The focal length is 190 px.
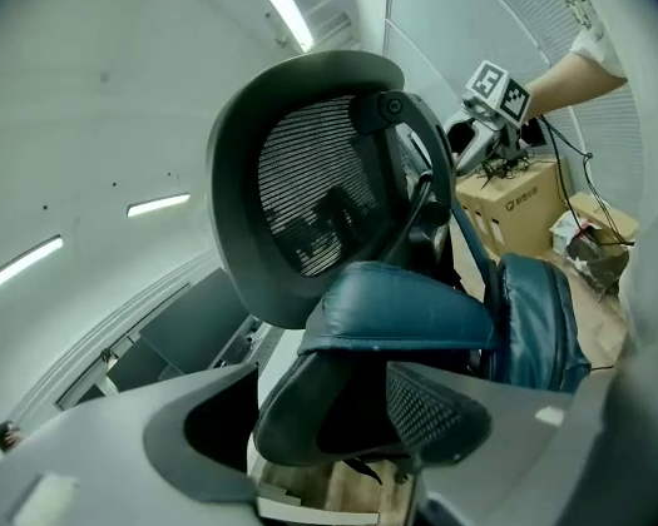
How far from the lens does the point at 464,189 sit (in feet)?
4.18

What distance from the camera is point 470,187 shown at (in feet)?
3.99

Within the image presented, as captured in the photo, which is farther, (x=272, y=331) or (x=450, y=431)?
(x=272, y=331)

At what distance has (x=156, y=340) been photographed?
0.51 metres

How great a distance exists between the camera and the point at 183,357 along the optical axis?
1.797ft

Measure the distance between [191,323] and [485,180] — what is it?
1958mm

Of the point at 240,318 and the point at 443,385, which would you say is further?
the point at 240,318

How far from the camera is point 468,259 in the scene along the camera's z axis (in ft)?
4.68

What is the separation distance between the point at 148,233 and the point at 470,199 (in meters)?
4.41

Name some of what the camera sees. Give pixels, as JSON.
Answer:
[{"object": "chair", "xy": [308, 184]}]

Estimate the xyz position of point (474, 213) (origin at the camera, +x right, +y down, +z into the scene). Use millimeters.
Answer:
(1126, -398, 1257)

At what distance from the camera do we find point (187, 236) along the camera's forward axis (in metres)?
3.31

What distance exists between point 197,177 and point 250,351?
3704 mm

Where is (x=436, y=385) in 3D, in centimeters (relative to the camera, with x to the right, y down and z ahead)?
(5.2, 5.8, 7.3)

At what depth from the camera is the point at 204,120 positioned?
6.930 ft

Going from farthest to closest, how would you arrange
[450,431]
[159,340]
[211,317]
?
[211,317] > [159,340] > [450,431]

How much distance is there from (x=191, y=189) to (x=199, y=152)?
0.87m

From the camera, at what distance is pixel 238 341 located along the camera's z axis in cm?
83.8
